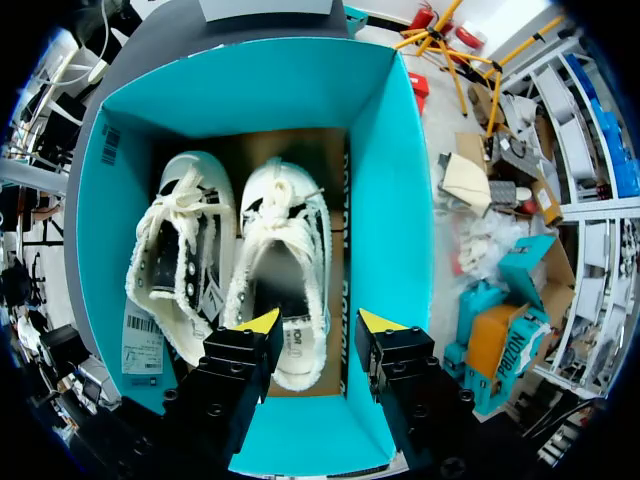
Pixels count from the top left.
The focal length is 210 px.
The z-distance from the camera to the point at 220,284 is 215mm.
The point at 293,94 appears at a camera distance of 175mm.
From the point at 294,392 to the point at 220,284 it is 199mm.
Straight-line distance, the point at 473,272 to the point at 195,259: 1284mm.
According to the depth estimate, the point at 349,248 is 241mm from the camera.
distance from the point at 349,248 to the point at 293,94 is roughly 179mm
